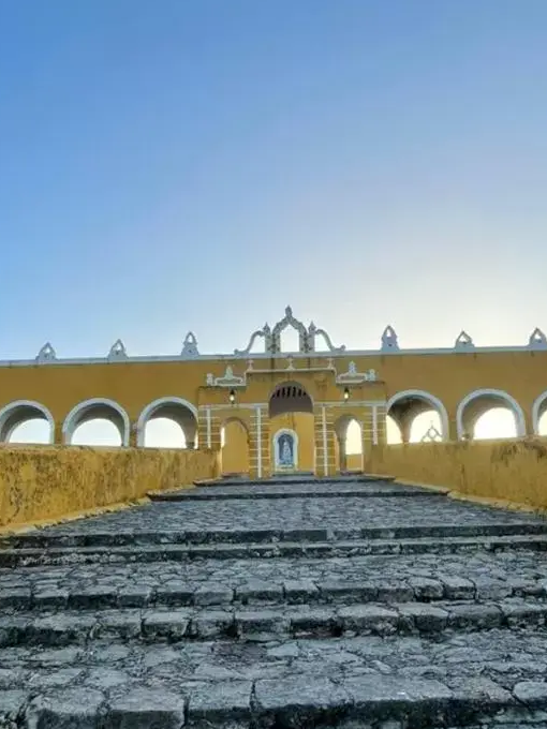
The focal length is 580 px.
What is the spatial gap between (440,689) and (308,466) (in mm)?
29210

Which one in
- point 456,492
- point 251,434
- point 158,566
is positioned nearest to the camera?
point 158,566

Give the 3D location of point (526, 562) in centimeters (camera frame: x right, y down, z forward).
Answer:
(171, 136, 382)

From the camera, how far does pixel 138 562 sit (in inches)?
160

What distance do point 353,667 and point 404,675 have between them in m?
0.22

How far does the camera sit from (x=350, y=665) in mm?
2305

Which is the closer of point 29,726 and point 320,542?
point 29,726

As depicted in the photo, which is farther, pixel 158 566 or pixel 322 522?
pixel 322 522

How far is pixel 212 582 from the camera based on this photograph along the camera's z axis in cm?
336

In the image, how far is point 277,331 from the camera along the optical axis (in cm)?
2095

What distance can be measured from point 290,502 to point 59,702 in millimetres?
6283

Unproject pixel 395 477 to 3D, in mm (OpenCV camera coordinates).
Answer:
(2712, 2604, 12747)

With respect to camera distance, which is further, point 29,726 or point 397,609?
point 397,609

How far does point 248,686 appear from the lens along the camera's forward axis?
2.07m

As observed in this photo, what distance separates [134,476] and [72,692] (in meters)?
6.41

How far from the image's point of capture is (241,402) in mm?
20032

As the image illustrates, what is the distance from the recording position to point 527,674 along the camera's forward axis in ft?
7.13

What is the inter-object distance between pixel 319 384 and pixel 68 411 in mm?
9385

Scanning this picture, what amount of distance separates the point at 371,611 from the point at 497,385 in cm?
1974

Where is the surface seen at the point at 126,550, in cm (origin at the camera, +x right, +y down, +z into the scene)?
(-111, 142, 426)

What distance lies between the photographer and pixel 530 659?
7.68 feet

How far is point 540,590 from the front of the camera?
10.2 feet

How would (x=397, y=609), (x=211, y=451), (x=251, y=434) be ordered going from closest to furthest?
(x=397, y=609) < (x=211, y=451) < (x=251, y=434)
